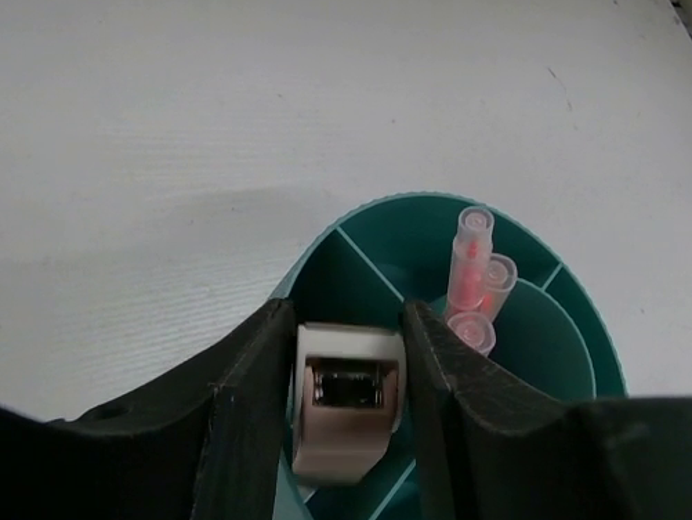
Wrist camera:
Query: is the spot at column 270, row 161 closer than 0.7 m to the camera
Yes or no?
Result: yes
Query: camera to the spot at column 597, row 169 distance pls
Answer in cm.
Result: approximately 41.5 cm
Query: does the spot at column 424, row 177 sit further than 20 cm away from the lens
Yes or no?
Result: yes
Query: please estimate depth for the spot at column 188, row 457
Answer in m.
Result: approximately 0.066 m
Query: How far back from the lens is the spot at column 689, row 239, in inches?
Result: approximately 17.0 in
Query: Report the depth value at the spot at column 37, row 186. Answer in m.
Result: approximately 0.245 m
